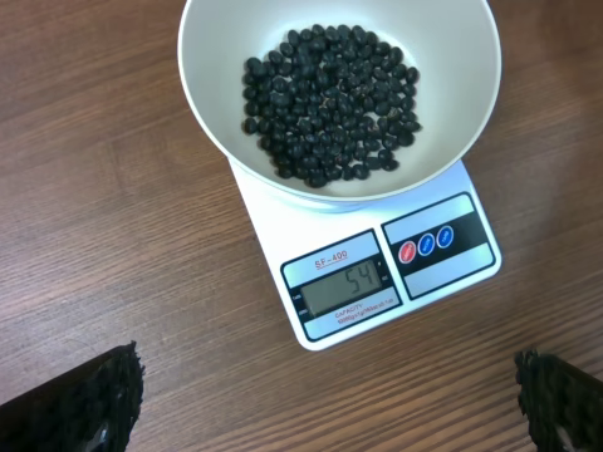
how to center the jaws on the bowl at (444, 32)? left or right, up or down, how much
Reply in plain English.
Depth aside, aligning with the bowl needs a move of 6.4 centimeters to the right and 7.0 centimeters up.
Where does the display at (352, 283) sit laterally compared with the fingertips? Reply in plain English.
To line the gripper up with the display at (352, 283), it needs to move 0.8 centimeters to the right.
quick check: the scale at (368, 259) left or right of the tool tip
Reply in plain English.
Aligning the TCP with the scale requires a shift to the right.
